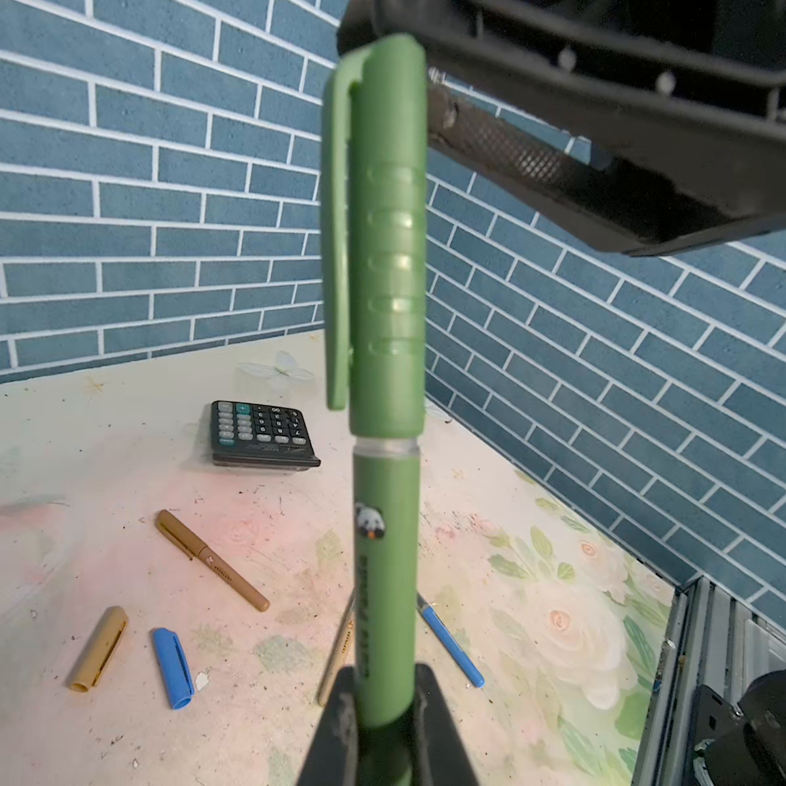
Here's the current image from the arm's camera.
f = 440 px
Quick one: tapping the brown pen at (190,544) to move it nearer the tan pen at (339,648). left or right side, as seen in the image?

left

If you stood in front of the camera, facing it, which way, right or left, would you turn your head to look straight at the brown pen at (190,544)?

right

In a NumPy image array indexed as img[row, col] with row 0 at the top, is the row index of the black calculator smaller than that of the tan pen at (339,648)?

yes

